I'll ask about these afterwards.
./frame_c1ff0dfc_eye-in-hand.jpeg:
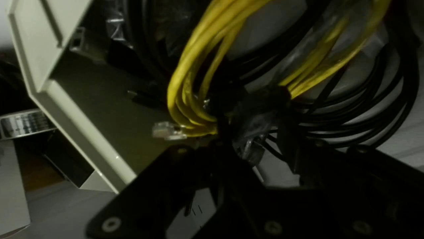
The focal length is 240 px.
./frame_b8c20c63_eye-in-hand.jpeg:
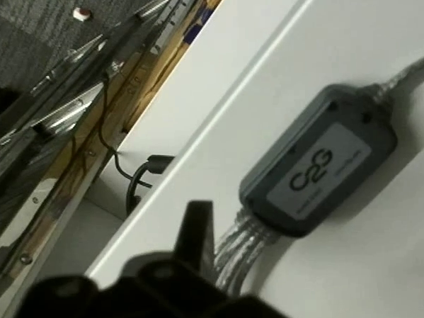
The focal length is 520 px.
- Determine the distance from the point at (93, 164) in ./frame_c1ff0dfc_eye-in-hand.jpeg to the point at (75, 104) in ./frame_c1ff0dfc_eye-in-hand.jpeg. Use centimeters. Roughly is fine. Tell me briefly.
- Close to 4 cm.
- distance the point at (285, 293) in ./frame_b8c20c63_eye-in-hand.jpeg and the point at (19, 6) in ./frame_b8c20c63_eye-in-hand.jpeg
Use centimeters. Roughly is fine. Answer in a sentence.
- It comes to 158 cm.
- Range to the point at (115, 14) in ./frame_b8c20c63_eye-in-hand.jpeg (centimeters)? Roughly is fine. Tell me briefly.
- 157 cm, roughly.
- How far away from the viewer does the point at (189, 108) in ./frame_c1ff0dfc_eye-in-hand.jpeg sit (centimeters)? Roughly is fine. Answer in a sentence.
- It's 15 cm away.
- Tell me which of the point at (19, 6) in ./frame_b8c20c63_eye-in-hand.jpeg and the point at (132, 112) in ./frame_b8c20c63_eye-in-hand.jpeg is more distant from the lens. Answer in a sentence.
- The point at (19, 6) in ./frame_b8c20c63_eye-in-hand.jpeg is further.
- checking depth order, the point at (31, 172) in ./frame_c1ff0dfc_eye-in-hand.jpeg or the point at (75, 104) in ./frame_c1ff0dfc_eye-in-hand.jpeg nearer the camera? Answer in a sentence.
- It's the point at (75, 104) in ./frame_c1ff0dfc_eye-in-hand.jpeg.
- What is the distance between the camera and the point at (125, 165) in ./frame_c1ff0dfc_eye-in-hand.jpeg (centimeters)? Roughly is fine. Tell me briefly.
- 15 cm from the camera.
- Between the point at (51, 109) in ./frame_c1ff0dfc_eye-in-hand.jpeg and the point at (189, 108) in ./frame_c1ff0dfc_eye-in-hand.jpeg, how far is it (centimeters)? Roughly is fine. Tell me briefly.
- About 8 cm, straight-line.
